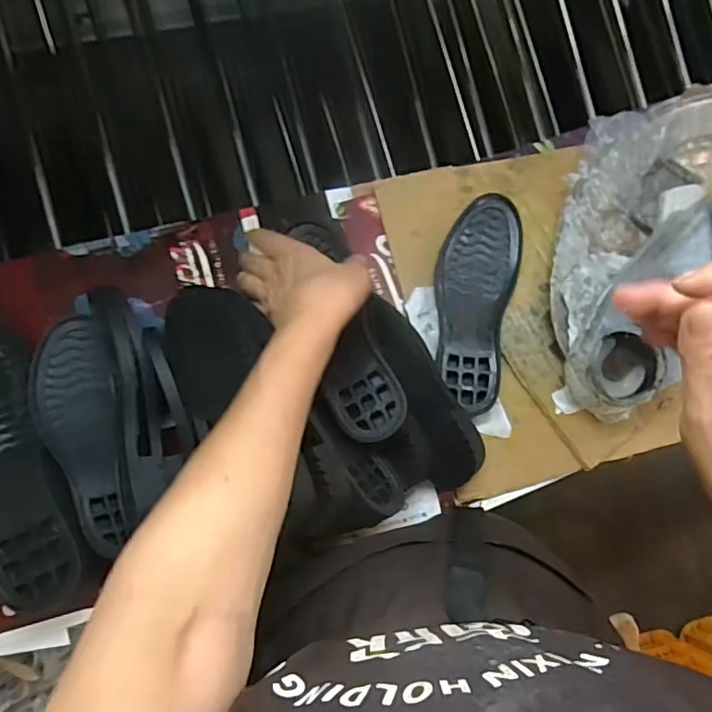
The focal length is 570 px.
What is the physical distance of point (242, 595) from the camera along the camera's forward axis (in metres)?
0.280

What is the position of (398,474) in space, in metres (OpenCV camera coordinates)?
(0.039, 0.104, 0.491)

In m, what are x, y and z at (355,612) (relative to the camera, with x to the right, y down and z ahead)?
(0.000, 0.163, 0.346)

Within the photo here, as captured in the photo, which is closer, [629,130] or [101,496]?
[101,496]

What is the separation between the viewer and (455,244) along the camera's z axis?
0.559 m

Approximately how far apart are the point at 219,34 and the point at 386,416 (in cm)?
69.5

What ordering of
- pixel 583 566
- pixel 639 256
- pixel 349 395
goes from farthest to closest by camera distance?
pixel 583 566, pixel 639 256, pixel 349 395

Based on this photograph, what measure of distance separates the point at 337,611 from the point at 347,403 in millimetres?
181

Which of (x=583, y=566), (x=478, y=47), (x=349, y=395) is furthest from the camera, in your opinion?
(x=583, y=566)

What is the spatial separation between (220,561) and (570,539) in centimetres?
119.9

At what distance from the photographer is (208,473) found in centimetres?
30.7

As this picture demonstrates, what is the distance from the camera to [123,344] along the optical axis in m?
0.483

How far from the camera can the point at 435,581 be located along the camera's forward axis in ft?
1.162

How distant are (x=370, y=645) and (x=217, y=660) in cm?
7.0

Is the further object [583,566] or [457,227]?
[583,566]

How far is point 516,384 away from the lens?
1.790 ft

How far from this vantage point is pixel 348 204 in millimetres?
594

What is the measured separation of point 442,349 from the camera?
0.529 metres

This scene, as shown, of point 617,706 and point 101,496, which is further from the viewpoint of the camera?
point 101,496

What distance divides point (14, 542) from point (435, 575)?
34.4 cm

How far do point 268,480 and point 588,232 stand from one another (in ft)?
1.366

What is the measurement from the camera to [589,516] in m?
1.262

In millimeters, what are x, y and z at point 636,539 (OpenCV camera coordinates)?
(654, 424, 1211)
